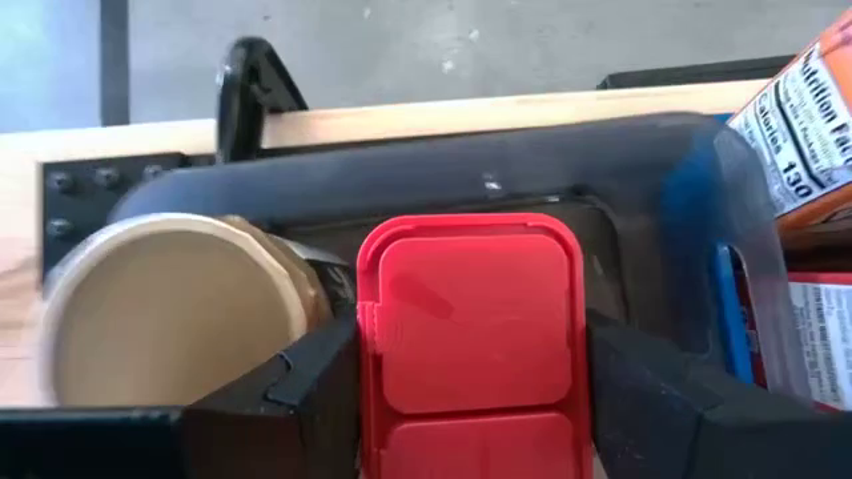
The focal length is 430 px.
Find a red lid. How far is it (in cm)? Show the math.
Position in the image: (474, 390)
Opposite edges: (362, 351), (583, 344)
Size in pixels = sqrt((583 - 362)^2 + (351 - 344)^2) = 221 px
Real size: about 4.6 cm
Distance from the camera = focal length * real size / size in pixels = 430 * 4.6 / 221 = 9.0 cm
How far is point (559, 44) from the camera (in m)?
1.081
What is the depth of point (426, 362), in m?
0.084
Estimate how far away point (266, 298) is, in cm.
11.0
